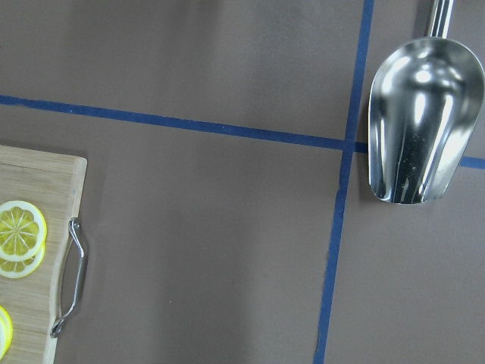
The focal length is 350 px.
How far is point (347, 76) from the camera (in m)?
0.349
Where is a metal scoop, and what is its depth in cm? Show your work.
Pixel: (427, 91)
Edge pixels: (392, 201), (447, 29)
Span in the image = sqrt((447 - 392)**2 + (201 - 29)**2) = 181 px
True span ~ 17.4 cm
Distance = focal length * true span / span in the image = 350 * 17.4 / 181 = 33.6 cm
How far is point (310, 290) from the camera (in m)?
0.340
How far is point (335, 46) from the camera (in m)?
0.351
